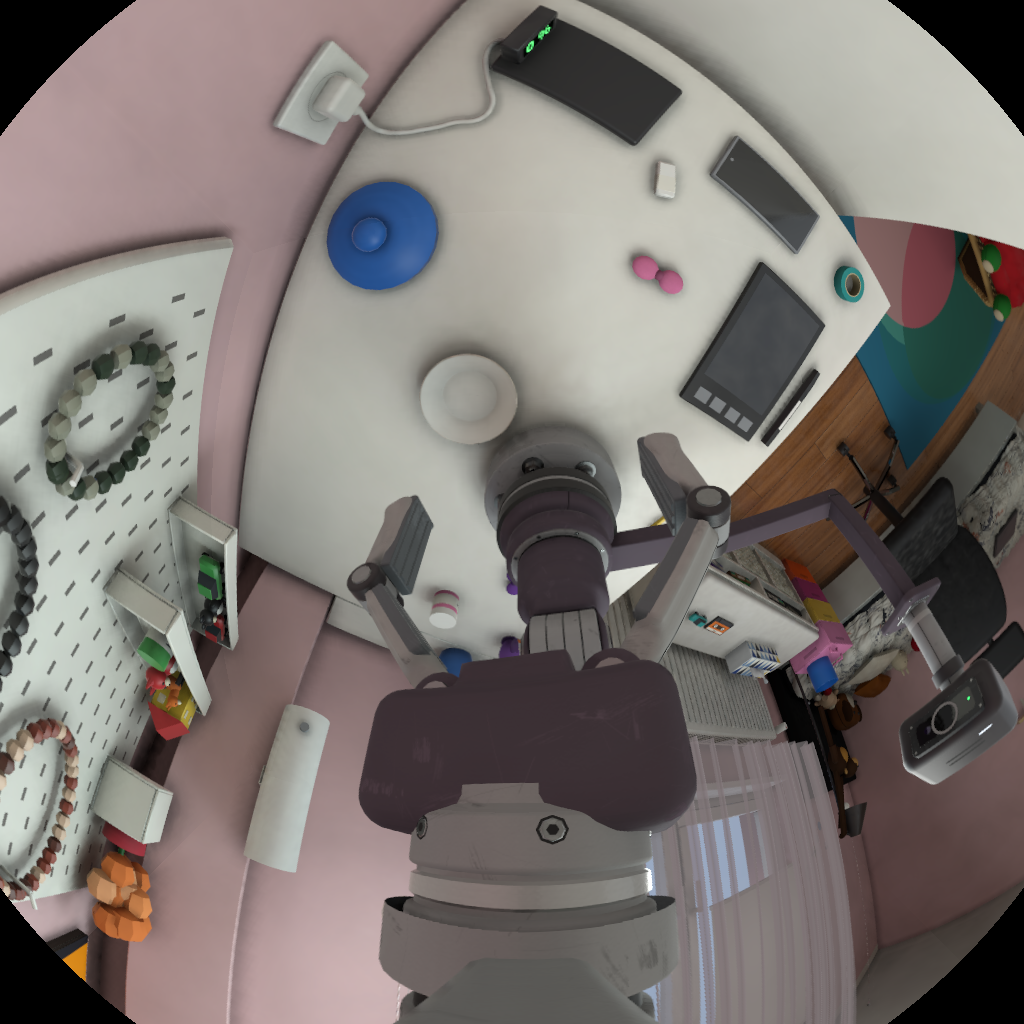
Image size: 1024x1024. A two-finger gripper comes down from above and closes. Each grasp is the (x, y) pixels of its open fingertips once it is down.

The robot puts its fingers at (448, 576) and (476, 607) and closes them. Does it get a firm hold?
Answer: No

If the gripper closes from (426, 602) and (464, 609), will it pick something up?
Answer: Yes

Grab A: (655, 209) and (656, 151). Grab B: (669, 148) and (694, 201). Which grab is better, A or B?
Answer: A

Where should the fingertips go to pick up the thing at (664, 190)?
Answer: [[643, 177], [681, 185]]

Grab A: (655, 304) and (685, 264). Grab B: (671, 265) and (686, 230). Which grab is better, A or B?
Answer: A

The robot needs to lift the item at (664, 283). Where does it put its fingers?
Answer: [[646, 292], [664, 256]]

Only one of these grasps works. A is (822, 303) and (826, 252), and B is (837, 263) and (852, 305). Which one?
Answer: B

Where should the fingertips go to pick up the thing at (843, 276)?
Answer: [[844, 307], [847, 258]]

